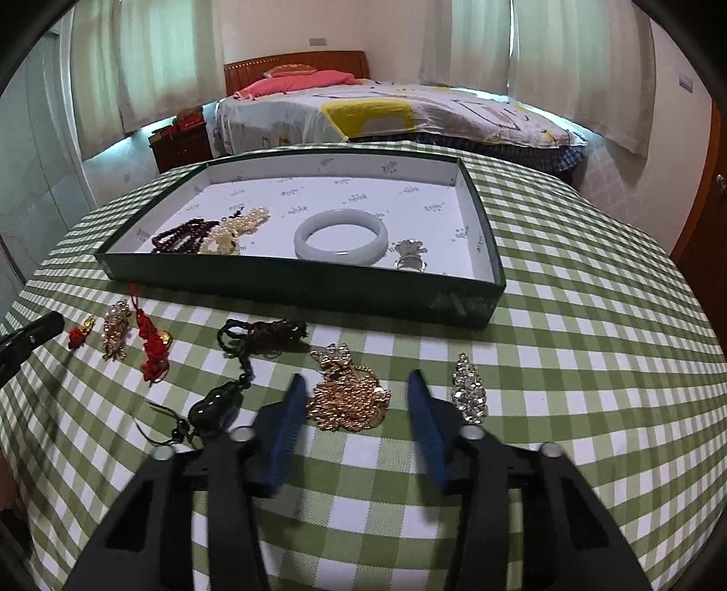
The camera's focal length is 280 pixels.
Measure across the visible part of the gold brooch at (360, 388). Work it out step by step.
Real size ≈ 3.4 cm
Edge pixels: (316, 386), (387, 390)
Apparent size = √((387 − 316)² + (390 − 386)²) = 71 px
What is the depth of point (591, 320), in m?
0.148
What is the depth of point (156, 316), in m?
0.165
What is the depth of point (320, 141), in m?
0.482
